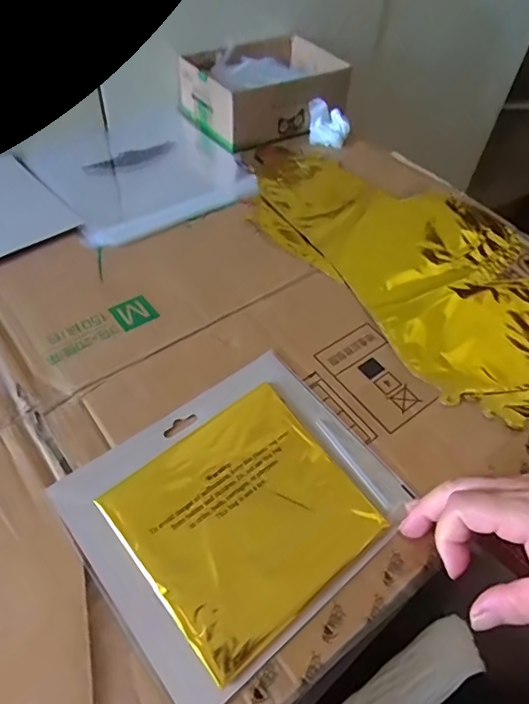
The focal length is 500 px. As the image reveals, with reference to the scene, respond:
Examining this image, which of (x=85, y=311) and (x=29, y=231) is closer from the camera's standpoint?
(x=85, y=311)

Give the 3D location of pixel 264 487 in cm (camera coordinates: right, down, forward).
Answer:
(0.0, 9.1, 33.5)

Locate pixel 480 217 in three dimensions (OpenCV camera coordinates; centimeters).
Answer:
(24.3, -15.2, 56.2)

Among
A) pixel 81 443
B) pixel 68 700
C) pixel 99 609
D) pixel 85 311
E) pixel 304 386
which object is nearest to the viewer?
pixel 68 700

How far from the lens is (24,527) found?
0.313 metres

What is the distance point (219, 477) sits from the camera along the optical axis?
33.7 cm

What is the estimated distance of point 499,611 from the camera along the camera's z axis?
0.271 m

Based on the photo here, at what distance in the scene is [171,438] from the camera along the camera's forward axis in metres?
0.359

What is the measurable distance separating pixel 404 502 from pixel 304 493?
0.230 ft

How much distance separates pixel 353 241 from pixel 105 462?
355 millimetres

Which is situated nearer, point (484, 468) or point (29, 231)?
point (484, 468)

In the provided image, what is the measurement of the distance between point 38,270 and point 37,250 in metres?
0.035

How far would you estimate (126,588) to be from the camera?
29.5 centimetres

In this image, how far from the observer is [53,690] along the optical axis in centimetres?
26.5

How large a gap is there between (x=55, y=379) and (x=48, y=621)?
0.561ft

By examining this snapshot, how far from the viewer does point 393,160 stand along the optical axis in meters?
0.640

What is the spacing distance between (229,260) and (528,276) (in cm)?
30.3

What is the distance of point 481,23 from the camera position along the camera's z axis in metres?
1.173

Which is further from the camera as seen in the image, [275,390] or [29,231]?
[29,231]

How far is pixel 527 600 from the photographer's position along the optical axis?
26.0 cm

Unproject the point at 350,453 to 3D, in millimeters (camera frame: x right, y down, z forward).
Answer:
(63, 73, 362)

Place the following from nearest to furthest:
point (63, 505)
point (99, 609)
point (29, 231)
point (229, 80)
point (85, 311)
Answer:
point (99, 609)
point (63, 505)
point (85, 311)
point (29, 231)
point (229, 80)

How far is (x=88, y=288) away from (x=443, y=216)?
0.383 m
